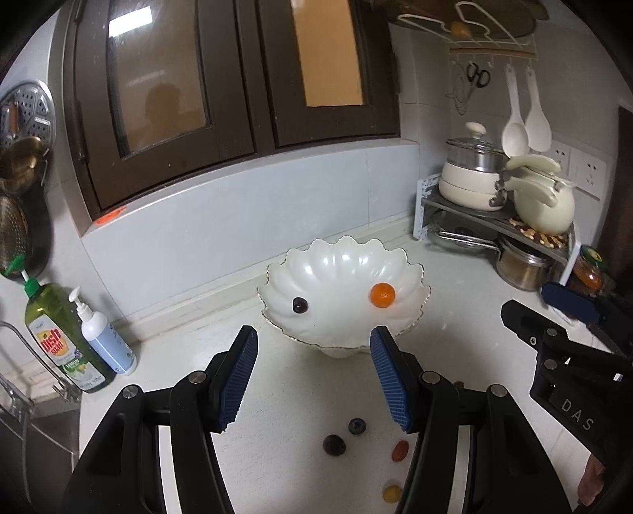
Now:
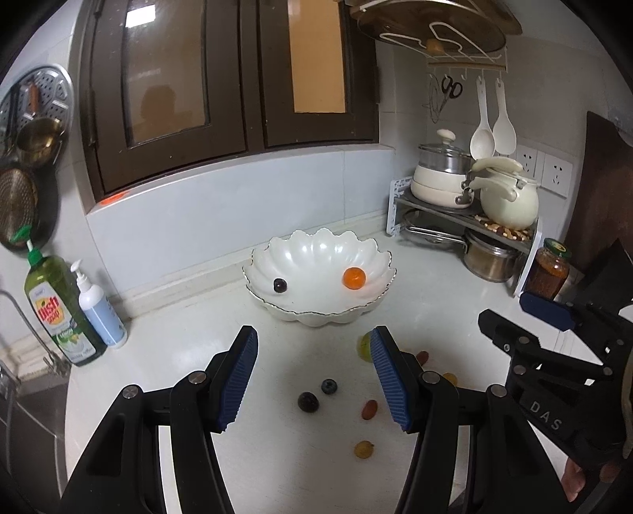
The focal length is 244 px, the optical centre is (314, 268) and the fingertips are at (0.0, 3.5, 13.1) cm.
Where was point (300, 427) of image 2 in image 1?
[324, 471]
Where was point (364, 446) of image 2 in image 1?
[393, 492]
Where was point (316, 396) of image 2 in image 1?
[343, 439]
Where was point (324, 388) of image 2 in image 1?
[352, 428]
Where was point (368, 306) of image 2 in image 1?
[401, 333]
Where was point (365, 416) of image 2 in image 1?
[395, 458]
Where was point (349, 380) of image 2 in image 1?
[379, 418]
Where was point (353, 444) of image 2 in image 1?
[380, 488]
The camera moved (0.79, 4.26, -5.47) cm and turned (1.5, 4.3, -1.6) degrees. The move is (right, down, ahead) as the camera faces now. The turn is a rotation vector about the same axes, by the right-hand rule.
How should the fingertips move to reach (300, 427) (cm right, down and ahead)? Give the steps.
In image 1: (324, 471)
Lens distortion: too large to triangulate
Estimated depth ≈ 26.3 cm
Right of the camera ≈ -1.8 cm
Down from the camera ≈ 20.2 cm
From the fingertips = (right, down, depth) − fingertips = (-1.8, 20.2, 26.3) − (0.0, 3.5, 13.1) = (-1.8, 16.7, 13.2) cm
If I closed now, would that point be between the fingertips? no
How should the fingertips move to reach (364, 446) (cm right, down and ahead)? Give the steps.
In image 1: (393, 492)
Lens distortion: too large to triangulate
Estimated depth ≈ 21.9 cm
Right of the camera ≈ 5.8 cm
Down from the camera ≈ 20.3 cm
From the fingertips = (right, down, depth) − fingertips = (5.8, 20.3, 21.9) − (0.0, 3.5, 13.1) = (5.8, 16.8, 8.8) cm
If I closed now, would that point be between the fingertips? no
